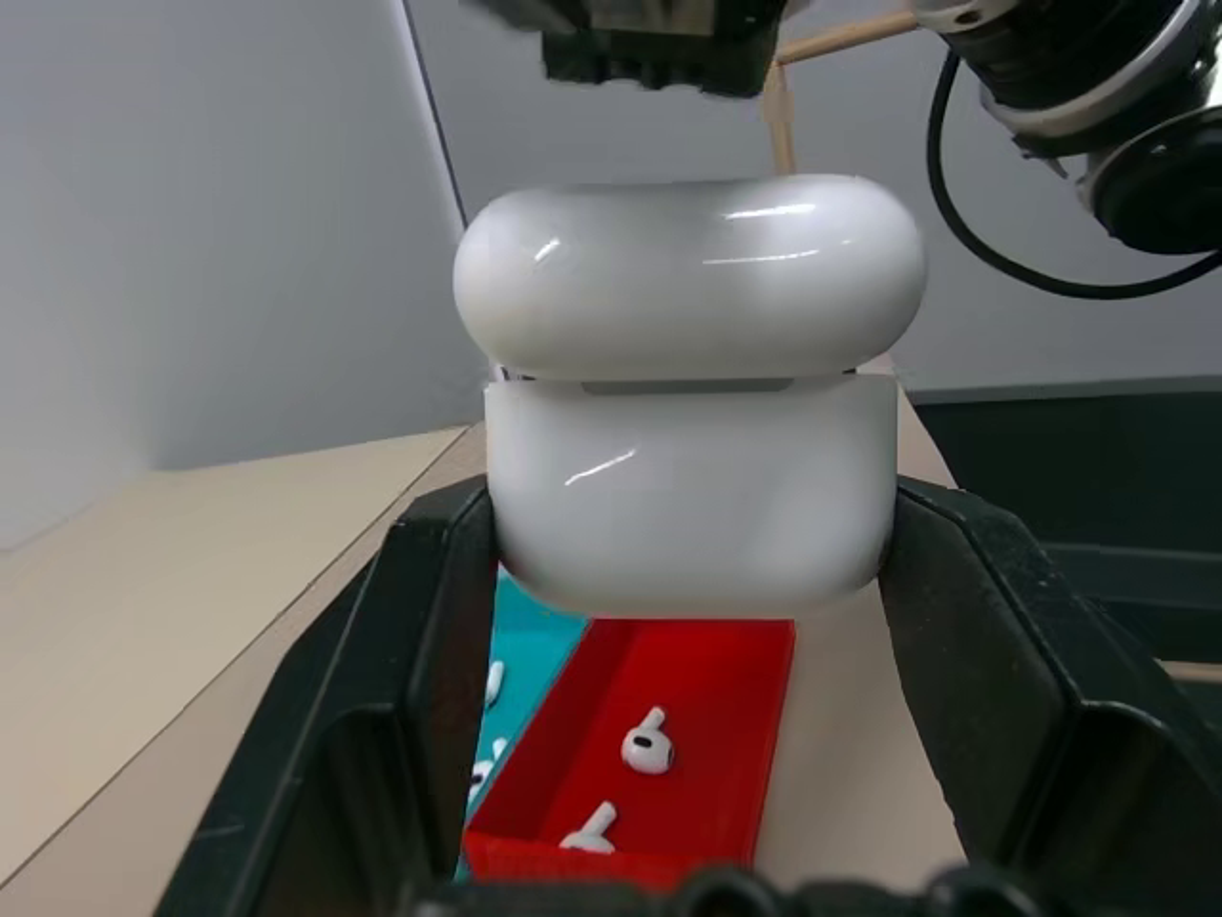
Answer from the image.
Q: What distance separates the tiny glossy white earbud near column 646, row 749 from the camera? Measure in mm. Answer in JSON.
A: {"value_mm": 254}
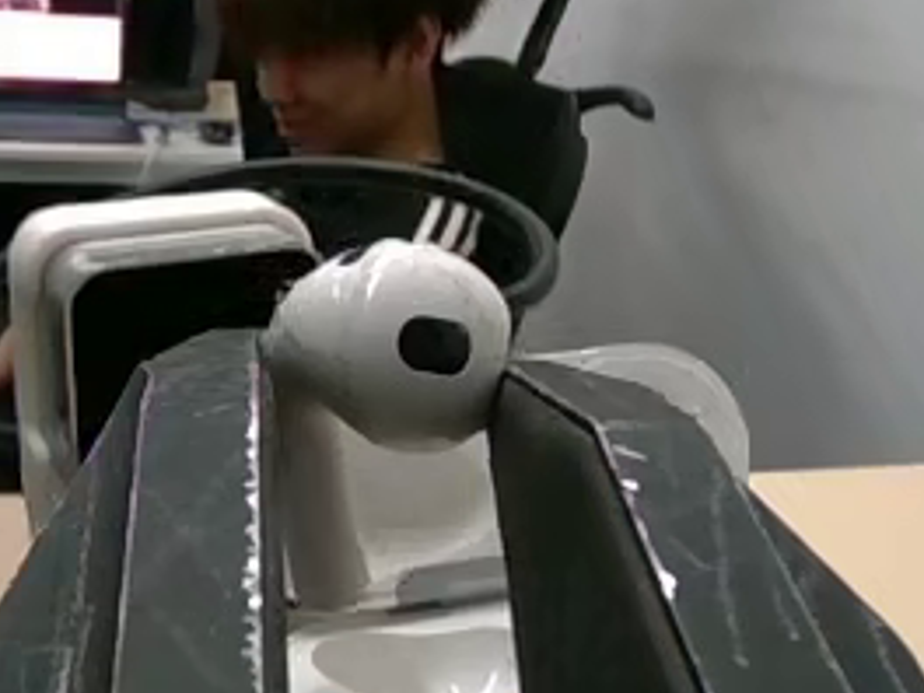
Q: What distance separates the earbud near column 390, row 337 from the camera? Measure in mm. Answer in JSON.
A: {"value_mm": 98}
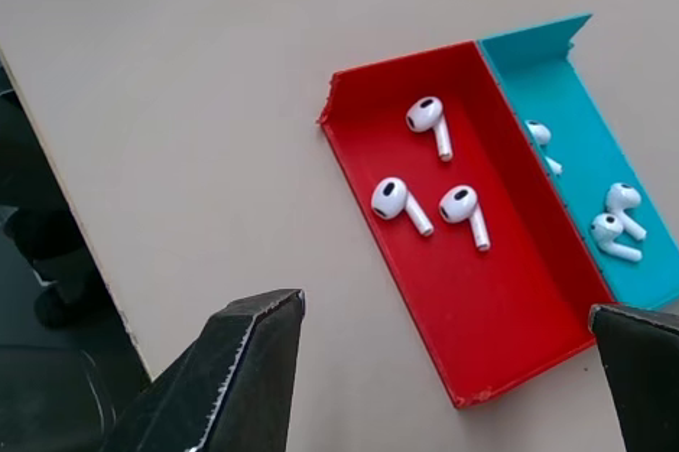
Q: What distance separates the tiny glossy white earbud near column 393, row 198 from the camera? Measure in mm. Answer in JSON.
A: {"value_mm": 248}
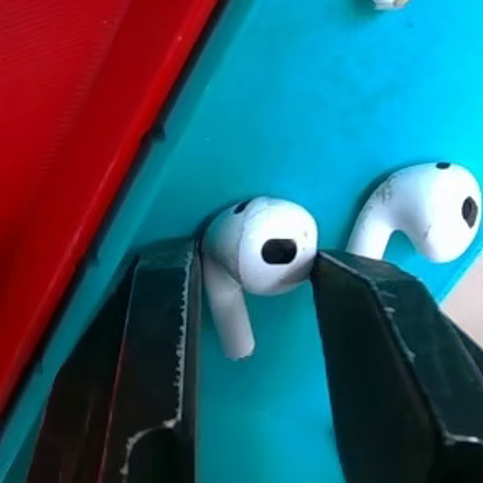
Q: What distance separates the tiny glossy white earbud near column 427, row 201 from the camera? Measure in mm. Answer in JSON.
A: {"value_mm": 101}
